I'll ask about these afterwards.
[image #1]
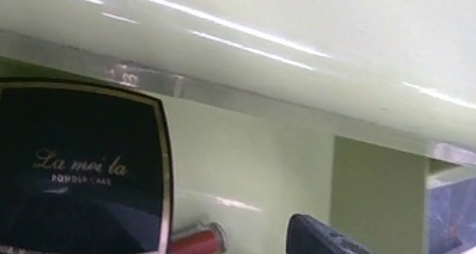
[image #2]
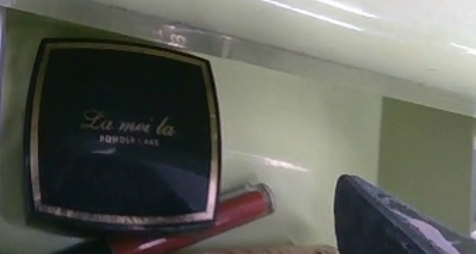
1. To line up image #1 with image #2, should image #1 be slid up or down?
Up.
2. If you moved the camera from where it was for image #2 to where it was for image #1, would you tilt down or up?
Up.
